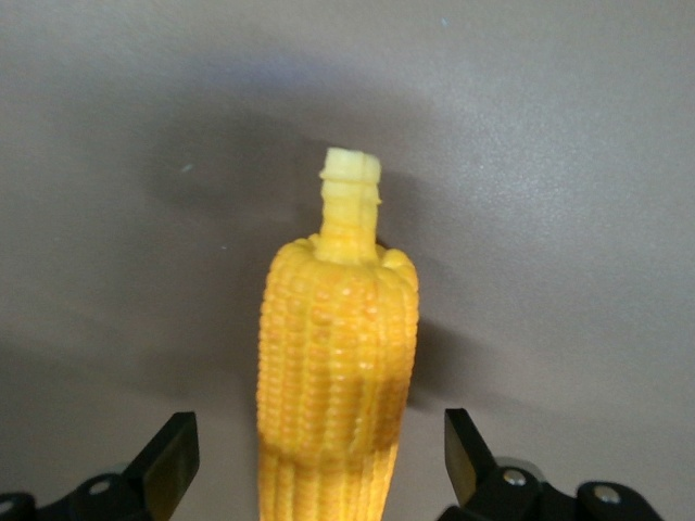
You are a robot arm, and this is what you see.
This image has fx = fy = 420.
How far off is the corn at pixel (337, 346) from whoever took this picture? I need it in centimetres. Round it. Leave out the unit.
12
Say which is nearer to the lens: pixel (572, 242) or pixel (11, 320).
pixel (572, 242)
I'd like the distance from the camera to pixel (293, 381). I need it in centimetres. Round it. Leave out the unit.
13
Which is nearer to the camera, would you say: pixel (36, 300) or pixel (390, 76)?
pixel (390, 76)
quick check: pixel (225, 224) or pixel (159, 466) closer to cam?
pixel (159, 466)
